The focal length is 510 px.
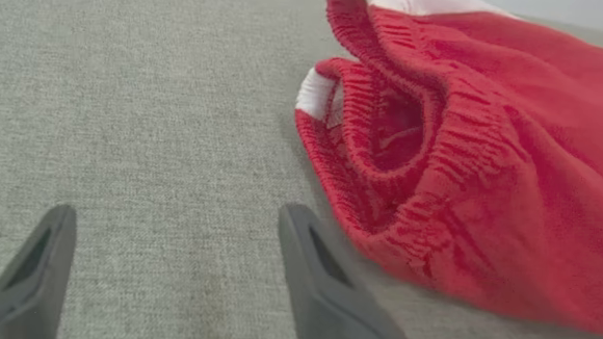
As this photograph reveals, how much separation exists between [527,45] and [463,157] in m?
0.074

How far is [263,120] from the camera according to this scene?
0.750 ft

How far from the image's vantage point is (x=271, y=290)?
0.165 m

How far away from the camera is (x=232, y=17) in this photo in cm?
30.7

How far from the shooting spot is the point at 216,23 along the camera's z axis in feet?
0.962

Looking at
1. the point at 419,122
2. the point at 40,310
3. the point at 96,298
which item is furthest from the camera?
the point at 419,122

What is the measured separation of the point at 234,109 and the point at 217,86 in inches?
0.73

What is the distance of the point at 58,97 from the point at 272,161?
0.307 feet

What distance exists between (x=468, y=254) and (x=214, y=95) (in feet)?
0.405

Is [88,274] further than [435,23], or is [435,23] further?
[435,23]

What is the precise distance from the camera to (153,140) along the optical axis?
0.196 meters

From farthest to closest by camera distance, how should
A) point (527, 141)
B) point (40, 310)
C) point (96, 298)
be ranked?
point (527, 141)
point (96, 298)
point (40, 310)

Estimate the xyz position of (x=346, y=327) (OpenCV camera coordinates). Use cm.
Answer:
(0.7, 2.4, 8.1)

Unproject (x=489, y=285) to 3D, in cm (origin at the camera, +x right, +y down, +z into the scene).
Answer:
(5.9, 3.8, 17.9)

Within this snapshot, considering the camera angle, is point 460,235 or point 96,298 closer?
point 96,298

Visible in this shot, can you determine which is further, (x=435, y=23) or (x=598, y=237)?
(x=435, y=23)

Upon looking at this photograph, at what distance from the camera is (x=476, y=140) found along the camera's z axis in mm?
164

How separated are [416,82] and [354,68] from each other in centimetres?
2.5

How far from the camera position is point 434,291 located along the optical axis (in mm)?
189

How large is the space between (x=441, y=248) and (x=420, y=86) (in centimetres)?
5.4

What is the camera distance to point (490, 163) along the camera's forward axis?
0.534 ft

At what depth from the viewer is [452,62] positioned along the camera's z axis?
191 mm

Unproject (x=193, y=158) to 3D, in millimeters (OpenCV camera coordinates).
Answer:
(-41, -4, 196)
